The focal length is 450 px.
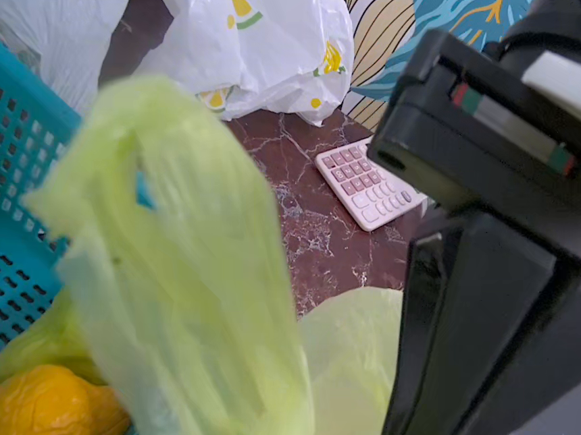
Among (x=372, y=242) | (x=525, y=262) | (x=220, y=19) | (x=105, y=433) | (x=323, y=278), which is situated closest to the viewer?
(x=525, y=262)

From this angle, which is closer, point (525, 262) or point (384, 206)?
point (525, 262)

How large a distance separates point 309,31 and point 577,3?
42.7cm

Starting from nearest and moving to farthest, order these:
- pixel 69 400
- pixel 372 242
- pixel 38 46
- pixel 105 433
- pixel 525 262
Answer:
1. pixel 525 262
2. pixel 69 400
3. pixel 105 433
4. pixel 38 46
5. pixel 372 242

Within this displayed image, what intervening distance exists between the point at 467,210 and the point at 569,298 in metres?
0.028

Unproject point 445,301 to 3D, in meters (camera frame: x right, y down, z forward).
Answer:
(0.035, 0.018, 0.096)

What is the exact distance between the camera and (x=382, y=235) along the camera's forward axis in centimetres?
57.7

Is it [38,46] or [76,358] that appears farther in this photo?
[38,46]

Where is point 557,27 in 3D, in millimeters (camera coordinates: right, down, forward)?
(72, -48, 111)

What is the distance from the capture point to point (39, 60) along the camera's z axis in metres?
0.376

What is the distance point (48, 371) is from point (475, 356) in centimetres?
24.9

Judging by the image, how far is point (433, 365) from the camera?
9.9 cm

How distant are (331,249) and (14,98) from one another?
0.313 meters

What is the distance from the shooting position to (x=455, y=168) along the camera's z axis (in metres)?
0.093

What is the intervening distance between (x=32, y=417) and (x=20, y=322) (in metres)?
0.109

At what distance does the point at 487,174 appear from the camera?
0.303 feet

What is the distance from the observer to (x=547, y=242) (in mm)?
90

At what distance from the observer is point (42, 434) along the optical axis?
25.0 cm

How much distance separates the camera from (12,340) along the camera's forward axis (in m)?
0.336

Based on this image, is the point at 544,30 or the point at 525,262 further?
the point at 544,30

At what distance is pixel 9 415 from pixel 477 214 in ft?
0.842

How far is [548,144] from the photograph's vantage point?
0.092 meters

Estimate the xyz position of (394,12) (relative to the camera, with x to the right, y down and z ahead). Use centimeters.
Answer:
(15.6, -27.8, 64.9)
